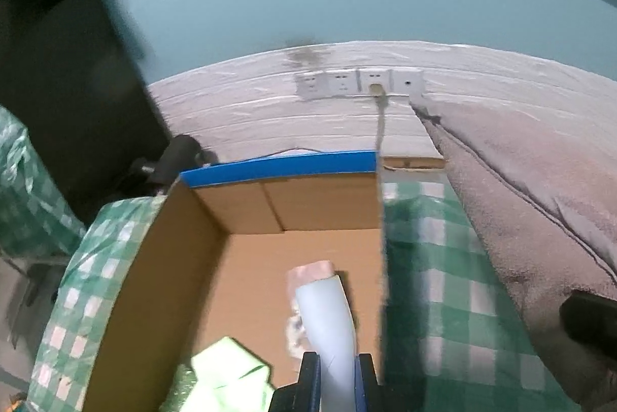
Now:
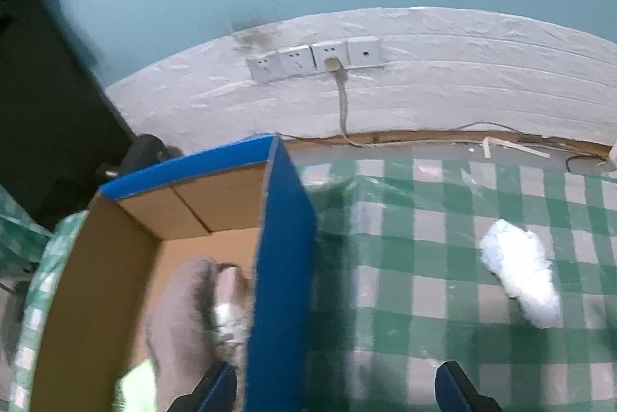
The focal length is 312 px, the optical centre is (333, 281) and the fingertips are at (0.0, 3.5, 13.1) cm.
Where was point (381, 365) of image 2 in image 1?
[448, 350]
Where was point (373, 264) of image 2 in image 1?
[439, 268]
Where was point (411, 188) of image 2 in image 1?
[465, 209]
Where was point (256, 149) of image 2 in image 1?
[355, 160]
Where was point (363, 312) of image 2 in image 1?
[434, 305]
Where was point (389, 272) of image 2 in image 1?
[452, 276]
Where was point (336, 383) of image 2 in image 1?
[410, 364]
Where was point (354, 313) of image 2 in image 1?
[426, 306]
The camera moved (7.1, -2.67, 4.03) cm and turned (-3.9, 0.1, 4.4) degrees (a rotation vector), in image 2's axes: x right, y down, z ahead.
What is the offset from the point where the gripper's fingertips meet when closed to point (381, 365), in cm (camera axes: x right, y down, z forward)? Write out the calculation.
Match in image 1: (448, 350)
Lens distortion: too large to triangulate
Depth: about 22.5 cm
Right of the camera: about 3.5 cm
Down from the camera: about 6.3 cm
Offset = (right, down, depth) - fingertips = (3.5, 6.3, 22.5) - (0.0, 3.5, 13.1) = (3.5, 2.8, 9.4) cm
Between the fingers? no
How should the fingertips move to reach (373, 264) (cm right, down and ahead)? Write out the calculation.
Match in image 1: (439, 268)
Lens distortion: too large to triangulate
Depth: about 26.0 cm
Right of the camera = (x - centre x) * depth / focal length = (373 - 333) * 26.0 / 312 = 3.3 cm
Down from the camera = (y - centre y) * depth / focal length = (264 - 281) * 26.0 / 312 = -1.4 cm
Offset = (right, down, depth) - fingertips = (3.3, -1.4, 26.0) - (0.0, 3.5, 13.1) = (3.3, -4.9, 12.9) cm
Between the fingers? no
